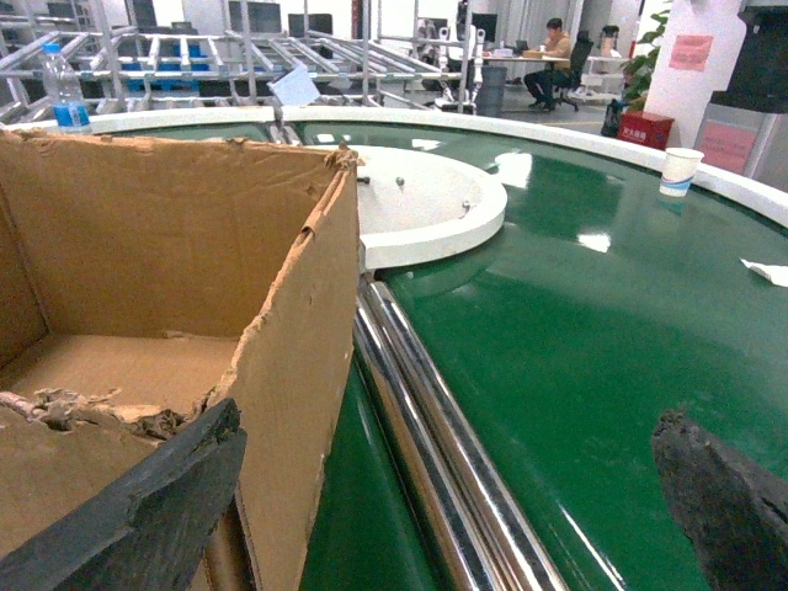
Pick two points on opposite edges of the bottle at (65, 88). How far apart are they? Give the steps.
Physical size: about 6.3 cm
Endpoints: (49, 94), (79, 85)
Size in pixels = sqrt((79 - 49)^2 + (94 - 85)^2) = 31 px
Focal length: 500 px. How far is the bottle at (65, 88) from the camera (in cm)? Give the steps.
Distance = focal length * physical size / size in pixels = 500 * 6.3 / 31 = 101.6 cm
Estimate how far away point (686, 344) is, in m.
0.567
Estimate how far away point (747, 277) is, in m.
0.731
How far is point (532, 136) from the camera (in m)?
1.440
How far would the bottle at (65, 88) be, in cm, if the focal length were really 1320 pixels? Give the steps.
Distance = focal length * physical size / size in pixels = 1320 * 6.3 / 31 = 268.3 cm
